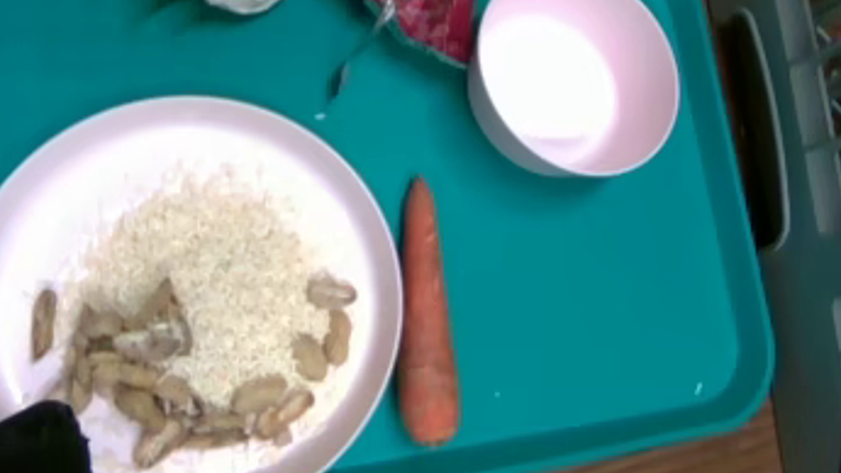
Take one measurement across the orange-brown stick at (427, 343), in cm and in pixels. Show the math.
Real size ~ 12.6 cm
Edges: (427, 186), (427, 444)
Size in pixels = 444 - 186 = 258 px
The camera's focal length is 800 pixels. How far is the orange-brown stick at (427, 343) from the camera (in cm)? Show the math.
Depth = focal length * real size / size in pixels = 800 * 12.6 / 258 = 39.1 cm
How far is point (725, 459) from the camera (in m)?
0.448
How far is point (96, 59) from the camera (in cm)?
37.6
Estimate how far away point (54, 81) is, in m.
0.366
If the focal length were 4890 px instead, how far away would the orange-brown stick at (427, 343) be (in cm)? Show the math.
Depth = focal length * real size / size in pixels = 4890 * 12.6 / 258 = 238.8 cm
